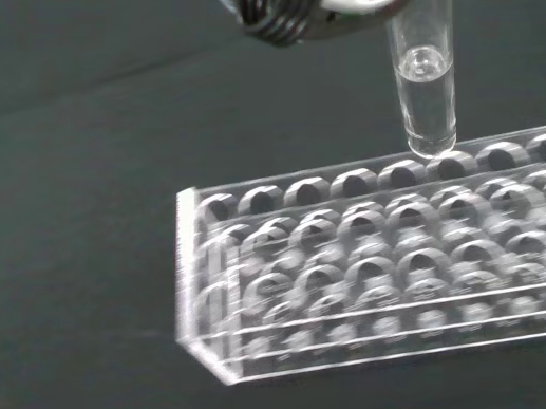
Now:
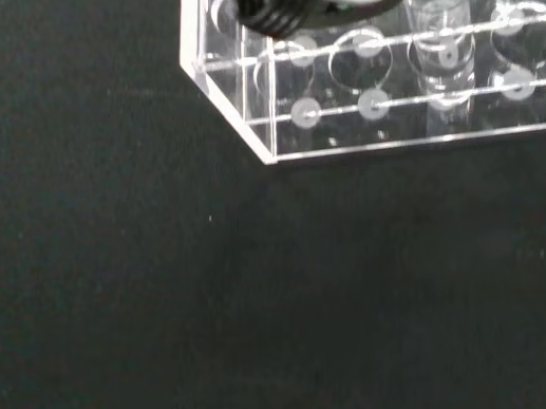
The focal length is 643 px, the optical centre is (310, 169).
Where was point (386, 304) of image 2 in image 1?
out of view
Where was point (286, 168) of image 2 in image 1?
[250, 387]
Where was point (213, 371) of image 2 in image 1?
out of view
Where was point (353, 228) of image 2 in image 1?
out of view
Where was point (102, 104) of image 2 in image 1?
[120, 342]
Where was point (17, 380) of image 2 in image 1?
out of view
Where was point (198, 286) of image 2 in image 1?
out of view
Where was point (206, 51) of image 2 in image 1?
[196, 329]
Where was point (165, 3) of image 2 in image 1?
[164, 269]
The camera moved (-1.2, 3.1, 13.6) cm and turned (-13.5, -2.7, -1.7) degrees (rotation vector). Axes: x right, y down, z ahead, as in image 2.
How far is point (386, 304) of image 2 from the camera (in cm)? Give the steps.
In image 1: out of view, so can't triangulate
Estimated depth ≈ 20.1 cm
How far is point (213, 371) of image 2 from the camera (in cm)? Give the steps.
In image 1: out of view, so can't triangulate
Estimated depth ≈ 20.5 cm
